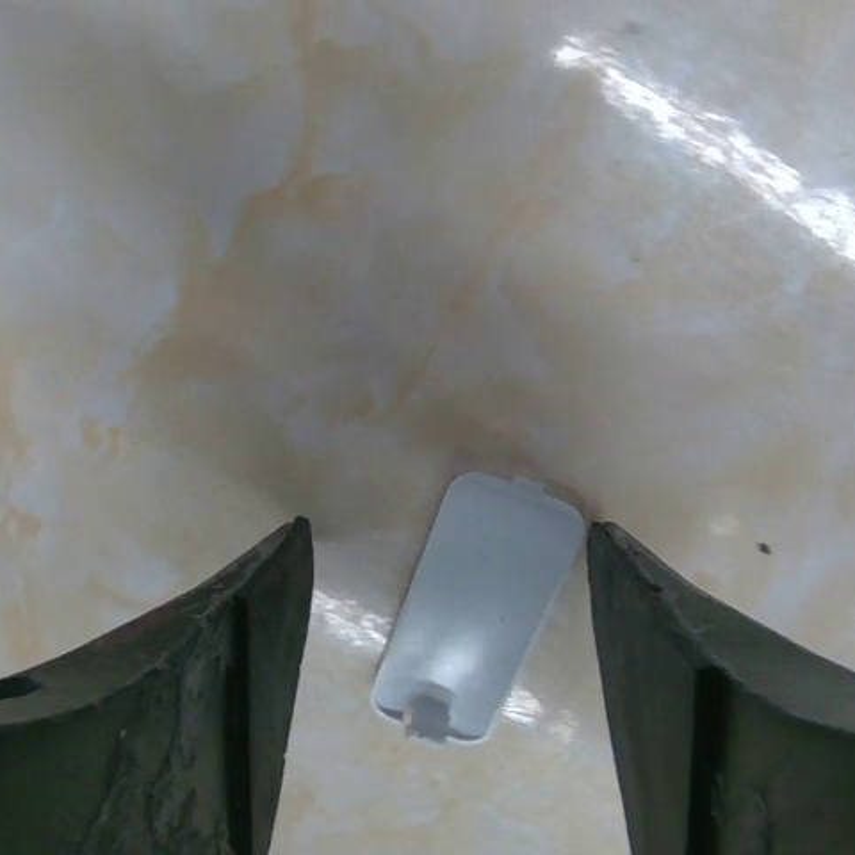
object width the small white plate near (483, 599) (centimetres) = 2.8
